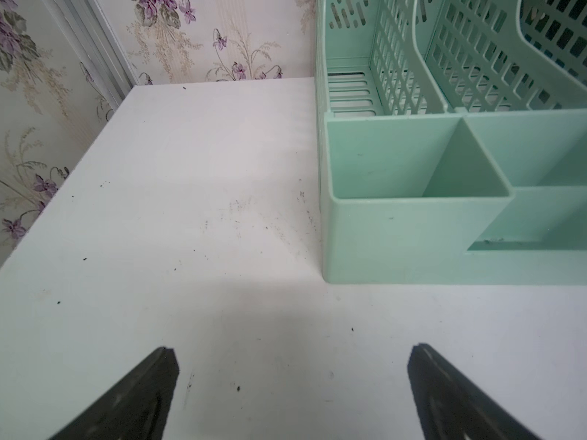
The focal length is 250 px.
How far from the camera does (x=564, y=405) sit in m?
0.14

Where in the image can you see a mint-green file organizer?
(441, 190)

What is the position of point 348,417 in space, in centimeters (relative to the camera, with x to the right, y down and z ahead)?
(3.1, 10.4, 13.9)

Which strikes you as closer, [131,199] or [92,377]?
[92,377]

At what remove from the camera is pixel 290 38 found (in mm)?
363

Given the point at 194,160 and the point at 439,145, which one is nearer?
the point at 439,145

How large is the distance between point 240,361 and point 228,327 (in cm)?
2.3

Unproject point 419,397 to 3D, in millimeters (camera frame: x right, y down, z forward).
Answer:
(45, 60, 89)

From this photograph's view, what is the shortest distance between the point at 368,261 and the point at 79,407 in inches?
7.72

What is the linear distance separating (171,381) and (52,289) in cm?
18.1

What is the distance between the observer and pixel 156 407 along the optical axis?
8.4 cm

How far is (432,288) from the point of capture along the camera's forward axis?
17.6 centimetres

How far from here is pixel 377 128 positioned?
0.15 meters

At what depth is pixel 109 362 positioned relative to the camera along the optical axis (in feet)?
0.54

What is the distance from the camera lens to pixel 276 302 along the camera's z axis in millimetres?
179

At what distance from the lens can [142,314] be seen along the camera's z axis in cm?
18.1

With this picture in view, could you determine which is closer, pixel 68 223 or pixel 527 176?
pixel 527 176

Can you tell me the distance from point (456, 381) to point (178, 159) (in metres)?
0.29
